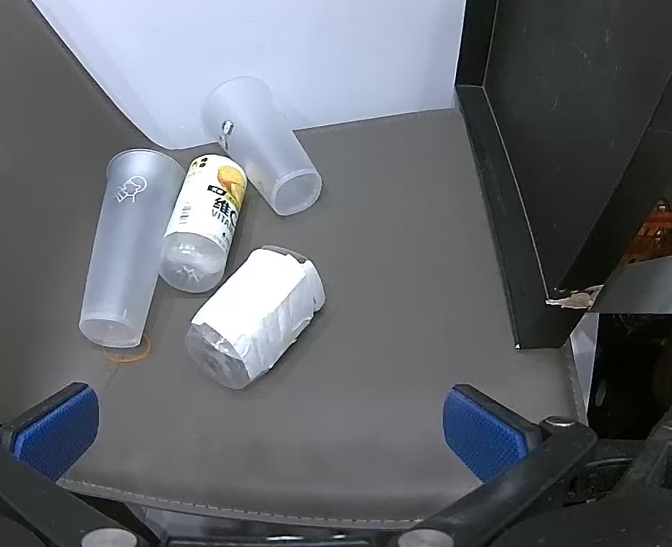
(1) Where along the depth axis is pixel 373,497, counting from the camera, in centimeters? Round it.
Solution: around 33 cm
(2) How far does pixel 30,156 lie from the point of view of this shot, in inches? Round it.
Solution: around 17 in
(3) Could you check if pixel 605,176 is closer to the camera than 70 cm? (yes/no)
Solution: yes
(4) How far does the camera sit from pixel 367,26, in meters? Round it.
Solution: around 0.53 m
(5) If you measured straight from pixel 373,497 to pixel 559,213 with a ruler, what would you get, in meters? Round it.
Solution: around 0.24 m
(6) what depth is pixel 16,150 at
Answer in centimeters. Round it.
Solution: around 42 cm
